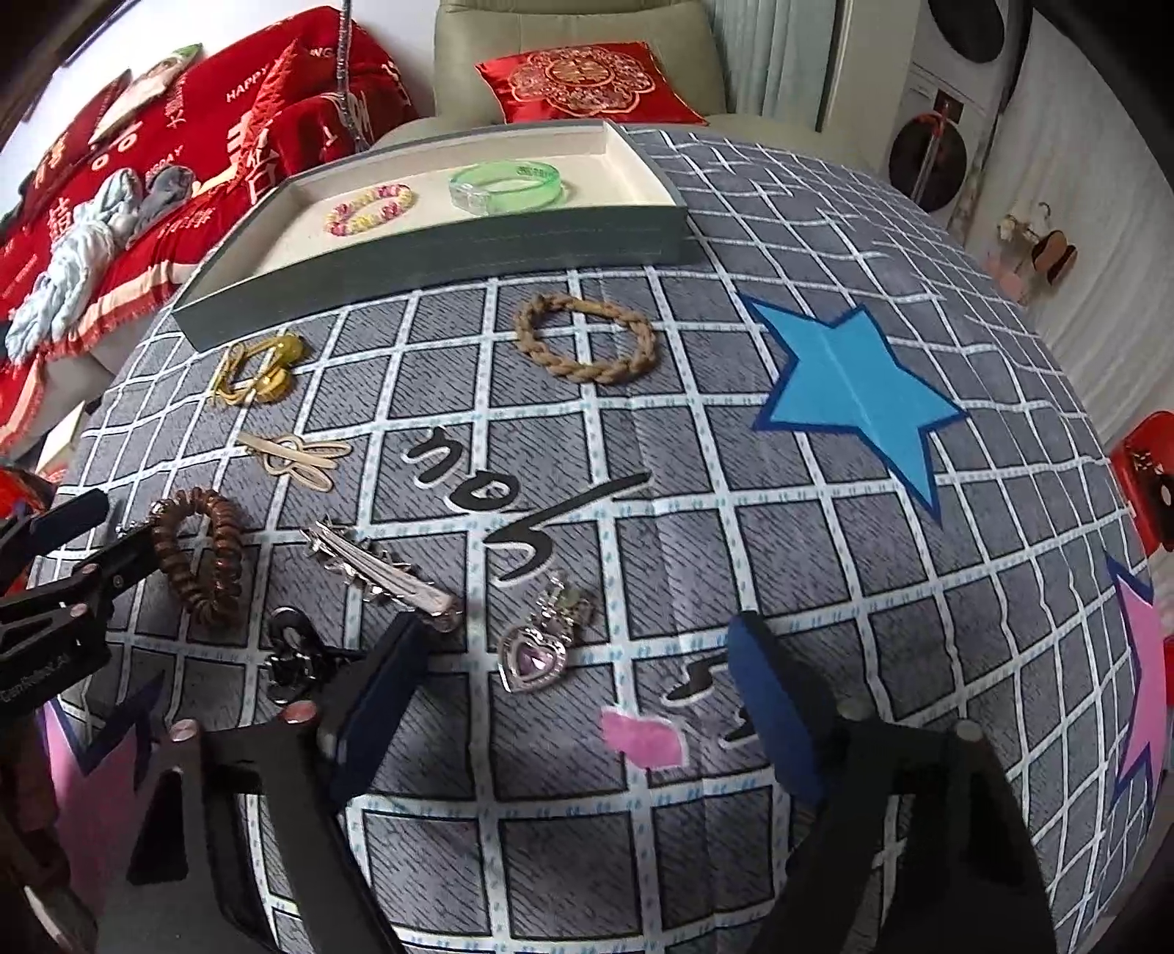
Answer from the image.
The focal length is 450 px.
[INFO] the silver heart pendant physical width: 0.7 inches
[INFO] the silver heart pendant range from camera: 4.5 inches
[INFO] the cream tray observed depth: 6.7 inches
